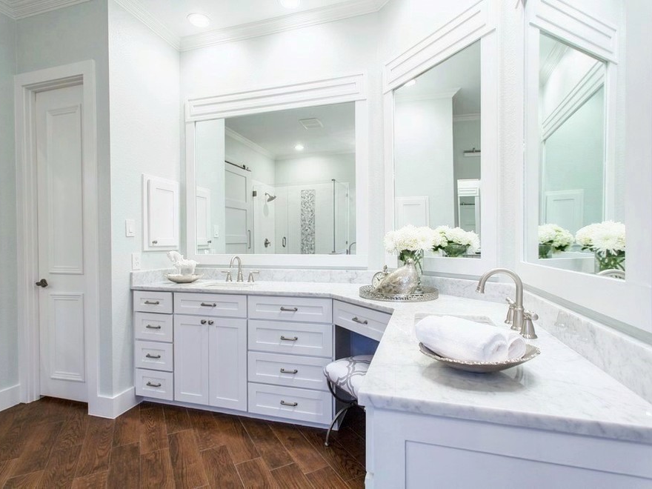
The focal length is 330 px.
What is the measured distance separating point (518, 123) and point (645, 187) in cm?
97

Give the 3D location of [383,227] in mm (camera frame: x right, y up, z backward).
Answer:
(408, 124, -2342)

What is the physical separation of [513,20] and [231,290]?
2094 mm

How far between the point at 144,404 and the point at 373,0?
3328 mm

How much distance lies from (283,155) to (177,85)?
1176mm

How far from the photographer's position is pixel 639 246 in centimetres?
67

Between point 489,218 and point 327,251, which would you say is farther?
point 327,251

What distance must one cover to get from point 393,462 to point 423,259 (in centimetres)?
150

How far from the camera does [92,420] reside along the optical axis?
2.12 metres

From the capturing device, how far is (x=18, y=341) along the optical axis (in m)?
2.36

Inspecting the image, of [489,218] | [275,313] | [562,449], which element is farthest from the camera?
[275,313]

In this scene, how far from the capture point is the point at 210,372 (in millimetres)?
2171

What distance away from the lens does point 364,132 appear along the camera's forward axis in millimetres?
2383

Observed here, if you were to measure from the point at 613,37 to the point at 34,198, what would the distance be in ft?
10.7

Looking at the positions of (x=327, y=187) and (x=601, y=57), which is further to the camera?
(x=327, y=187)

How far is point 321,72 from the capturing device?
8.13 feet

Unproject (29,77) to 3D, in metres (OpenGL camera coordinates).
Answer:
(-2.15, 1.21, -2.32)

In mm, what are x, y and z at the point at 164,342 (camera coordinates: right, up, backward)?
(-1140, -690, -2271)

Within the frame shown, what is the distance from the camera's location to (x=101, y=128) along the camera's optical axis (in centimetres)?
217

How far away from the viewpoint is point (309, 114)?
253 cm

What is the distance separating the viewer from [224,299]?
215 centimetres

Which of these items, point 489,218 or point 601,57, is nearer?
point 601,57

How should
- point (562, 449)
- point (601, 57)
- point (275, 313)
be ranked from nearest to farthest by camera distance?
point (562, 449), point (601, 57), point (275, 313)
